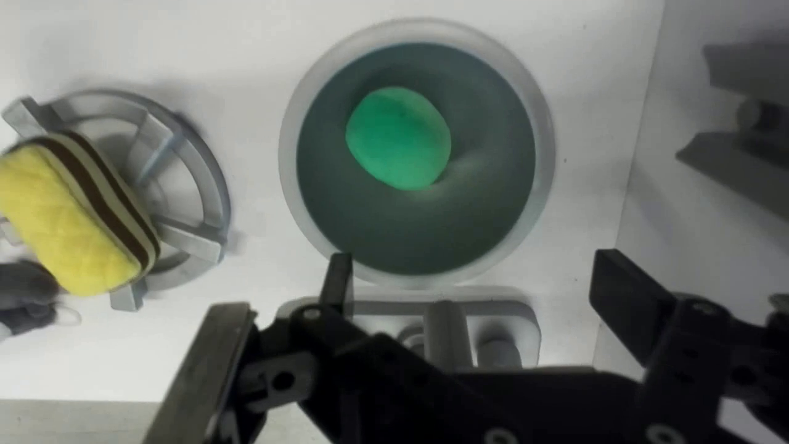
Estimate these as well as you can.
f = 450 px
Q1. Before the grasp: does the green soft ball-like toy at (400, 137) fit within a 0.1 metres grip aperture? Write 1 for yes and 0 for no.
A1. 1

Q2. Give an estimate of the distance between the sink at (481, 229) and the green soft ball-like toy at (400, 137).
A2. 0.076 metres

